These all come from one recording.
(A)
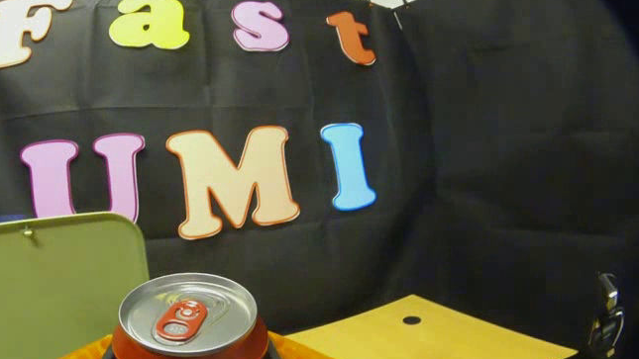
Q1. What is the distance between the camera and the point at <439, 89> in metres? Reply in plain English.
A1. Estimated at 1.097 m.

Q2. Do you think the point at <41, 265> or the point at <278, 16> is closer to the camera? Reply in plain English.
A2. I'd say the point at <41, 265>.

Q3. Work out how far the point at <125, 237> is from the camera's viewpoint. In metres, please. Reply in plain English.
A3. The depth is 0.183 m.

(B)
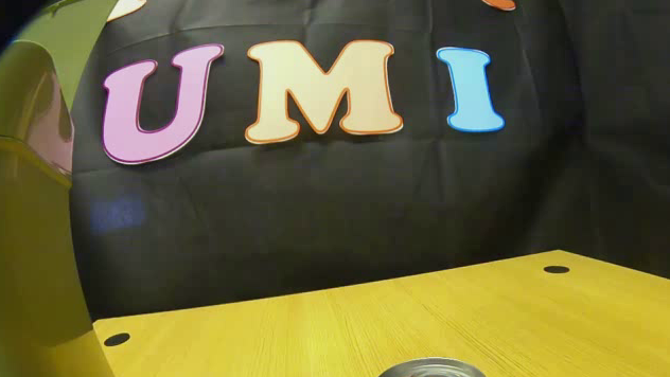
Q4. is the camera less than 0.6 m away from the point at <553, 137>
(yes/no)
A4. No.

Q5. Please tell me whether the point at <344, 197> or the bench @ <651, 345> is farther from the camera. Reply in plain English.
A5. I'd go with the point at <344, 197>.

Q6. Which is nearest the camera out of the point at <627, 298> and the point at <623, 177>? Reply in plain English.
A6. The point at <627, 298> is closer.

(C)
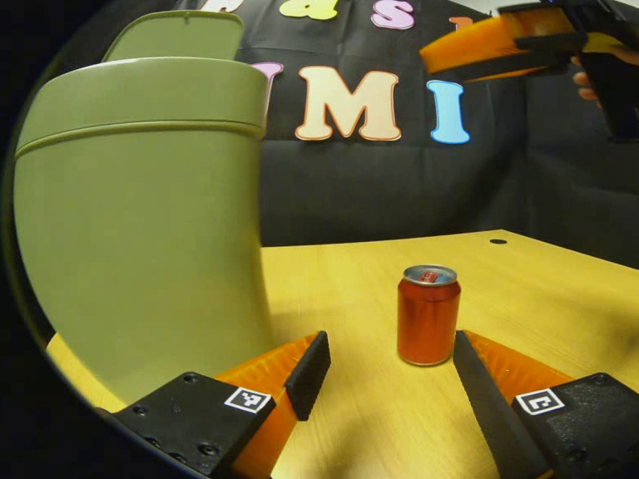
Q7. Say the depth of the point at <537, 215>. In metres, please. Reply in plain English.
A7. Estimated at 0.750 m.

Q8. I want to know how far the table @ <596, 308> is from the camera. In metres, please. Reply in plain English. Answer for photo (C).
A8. Estimated at 0.214 m.

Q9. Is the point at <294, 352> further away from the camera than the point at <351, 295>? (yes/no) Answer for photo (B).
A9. No.

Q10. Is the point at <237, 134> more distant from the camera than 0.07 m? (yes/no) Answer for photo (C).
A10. Yes.

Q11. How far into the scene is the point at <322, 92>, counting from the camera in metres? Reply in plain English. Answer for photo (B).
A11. It's roughly 0.729 m from the lens.

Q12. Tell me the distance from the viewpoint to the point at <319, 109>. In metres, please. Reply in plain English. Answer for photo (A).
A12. The depth is 0.910 m.

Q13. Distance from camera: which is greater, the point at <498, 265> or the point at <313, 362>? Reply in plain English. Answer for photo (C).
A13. The point at <498, 265>.

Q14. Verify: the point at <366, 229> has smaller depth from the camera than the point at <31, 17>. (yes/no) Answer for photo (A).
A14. No.

